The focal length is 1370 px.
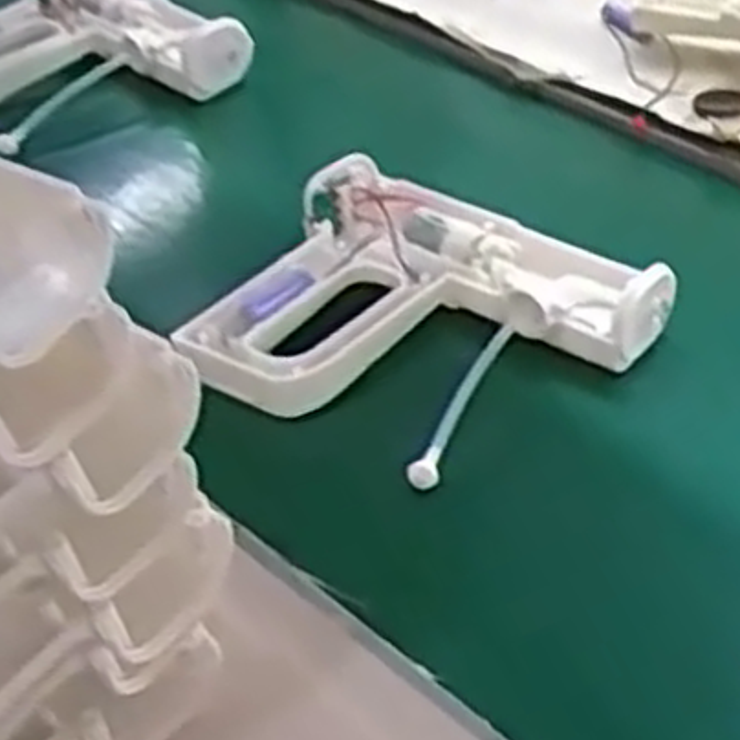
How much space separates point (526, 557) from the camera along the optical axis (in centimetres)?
63.0

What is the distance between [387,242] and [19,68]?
0.388 m

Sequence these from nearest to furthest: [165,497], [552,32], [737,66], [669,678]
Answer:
[165,497] → [669,678] → [737,66] → [552,32]

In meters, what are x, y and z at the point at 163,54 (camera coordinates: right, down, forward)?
(-0.143, -0.220, 0.974)

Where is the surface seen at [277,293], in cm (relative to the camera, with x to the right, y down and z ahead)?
(-4.9, -4.1, 74.4)

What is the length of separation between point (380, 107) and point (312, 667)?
0.557 meters

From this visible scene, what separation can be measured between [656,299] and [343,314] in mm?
166

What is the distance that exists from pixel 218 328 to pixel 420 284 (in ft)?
0.361

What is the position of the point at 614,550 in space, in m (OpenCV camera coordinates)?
(0.111, 0.082, 0.615)

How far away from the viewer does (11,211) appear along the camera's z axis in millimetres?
468

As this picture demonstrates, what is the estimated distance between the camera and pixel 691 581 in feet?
1.906

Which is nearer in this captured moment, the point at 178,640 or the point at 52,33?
the point at 178,640

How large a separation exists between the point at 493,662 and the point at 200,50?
550mm

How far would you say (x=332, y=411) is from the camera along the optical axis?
719 millimetres

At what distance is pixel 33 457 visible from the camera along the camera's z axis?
0.452m

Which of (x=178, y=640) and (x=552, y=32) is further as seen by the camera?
(x=552, y=32)

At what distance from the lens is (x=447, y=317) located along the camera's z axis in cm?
75.1

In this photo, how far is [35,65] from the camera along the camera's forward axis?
1.024 meters

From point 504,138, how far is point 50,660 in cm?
61.3

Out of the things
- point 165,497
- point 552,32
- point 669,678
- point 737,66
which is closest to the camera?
point 165,497

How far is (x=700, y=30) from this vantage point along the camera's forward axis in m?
0.923

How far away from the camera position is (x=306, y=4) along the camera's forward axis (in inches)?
42.67

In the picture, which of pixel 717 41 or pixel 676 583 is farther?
pixel 717 41
